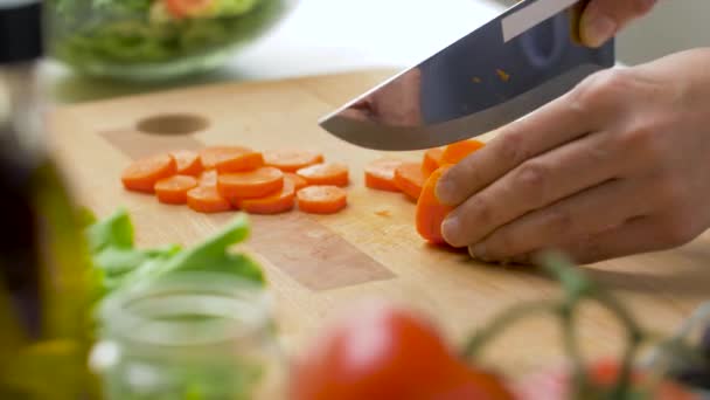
<question>How far does the glass jar rim lie from the point of view of this shot? Roughly is fine.</question>
<answer>70 centimeters</answer>
<question>the depth at the green lettuce leaf seen at (165, 257)? Roughly is fine.</question>
<answer>89 centimeters</answer>
<question>For this image, determine the depth of point (648, 167). Roughly is fine.</question>
<answer>96 centimeters</answer>
<question>Checking: how far is the carrot seen at (431, 209) from my camera right now? Roughly is fine.</question>
<answer>101 centimeters</answer>
<question>Estimate the camera's range to point (333, 274). Roughly is fine.</question>
<answer>97 centimeters</answer>
